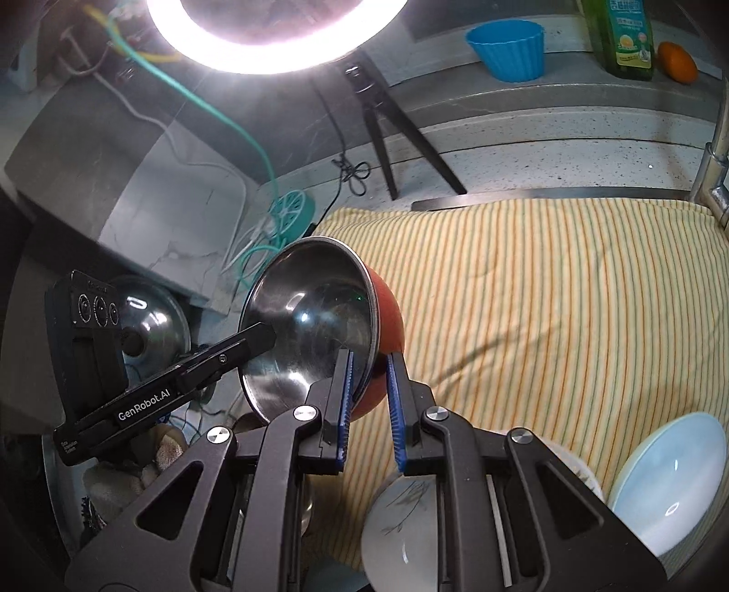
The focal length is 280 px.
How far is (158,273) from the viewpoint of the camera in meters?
0.411

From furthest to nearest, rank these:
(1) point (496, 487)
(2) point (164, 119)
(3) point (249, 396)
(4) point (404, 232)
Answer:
(2) point (164, 119) > (4) point (404, 232) > (3) point (249, 396) > (1) point (496, 487)

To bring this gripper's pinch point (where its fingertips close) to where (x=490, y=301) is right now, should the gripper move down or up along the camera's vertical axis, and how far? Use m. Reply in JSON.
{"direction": "up", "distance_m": 0.029}

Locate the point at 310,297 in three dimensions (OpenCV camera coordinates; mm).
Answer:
(-34, 3, 170)

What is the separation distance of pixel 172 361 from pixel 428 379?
1.885 ft

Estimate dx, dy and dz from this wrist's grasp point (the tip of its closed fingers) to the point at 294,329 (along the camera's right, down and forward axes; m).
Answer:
(-0.046, -0.013, 0.042)

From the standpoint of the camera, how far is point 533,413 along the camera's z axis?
16.1cm

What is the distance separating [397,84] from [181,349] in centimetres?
69.0

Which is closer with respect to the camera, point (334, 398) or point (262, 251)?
point (334, 398)

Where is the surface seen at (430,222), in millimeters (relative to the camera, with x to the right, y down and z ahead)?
(69, -75, 289)

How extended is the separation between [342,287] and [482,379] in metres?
0.129

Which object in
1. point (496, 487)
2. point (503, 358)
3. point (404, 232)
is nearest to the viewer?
point (496, 487)

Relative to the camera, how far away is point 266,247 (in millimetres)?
424

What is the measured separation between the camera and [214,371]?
0.433 ft

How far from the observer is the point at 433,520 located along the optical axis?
0.157 m

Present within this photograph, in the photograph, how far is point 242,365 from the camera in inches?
5.85

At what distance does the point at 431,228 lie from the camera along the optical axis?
0.927 ft

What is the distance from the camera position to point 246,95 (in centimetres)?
33.7

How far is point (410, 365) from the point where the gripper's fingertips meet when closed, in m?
0.115

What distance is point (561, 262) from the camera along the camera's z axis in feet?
0.621

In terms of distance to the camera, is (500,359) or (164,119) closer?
(500,359)

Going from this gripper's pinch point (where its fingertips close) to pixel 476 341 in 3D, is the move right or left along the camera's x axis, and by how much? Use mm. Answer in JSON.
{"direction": "right", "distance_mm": 87}

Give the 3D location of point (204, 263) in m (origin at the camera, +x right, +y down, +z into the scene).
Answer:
(-0.319, -0.055, 0.486)

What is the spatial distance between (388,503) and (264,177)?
60.2 centimetres

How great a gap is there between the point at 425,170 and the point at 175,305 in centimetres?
58.0

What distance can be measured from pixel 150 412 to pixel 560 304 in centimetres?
26.7
